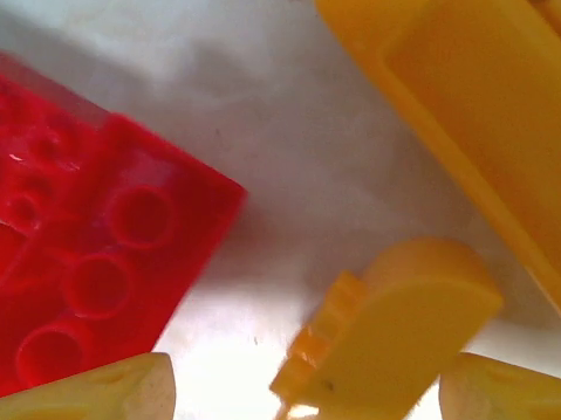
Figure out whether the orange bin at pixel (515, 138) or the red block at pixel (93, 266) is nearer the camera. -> The orange bin.
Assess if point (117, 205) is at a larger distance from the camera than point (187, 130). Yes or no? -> No.
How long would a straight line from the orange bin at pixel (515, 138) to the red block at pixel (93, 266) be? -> About 3.2 in.
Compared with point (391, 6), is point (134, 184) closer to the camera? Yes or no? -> No.
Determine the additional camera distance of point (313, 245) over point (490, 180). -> About 1.7 in.
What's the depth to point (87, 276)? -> About 3.8 in.
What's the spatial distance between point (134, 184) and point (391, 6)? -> About 2.5 in.
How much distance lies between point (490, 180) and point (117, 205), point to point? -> About 2.8 in.
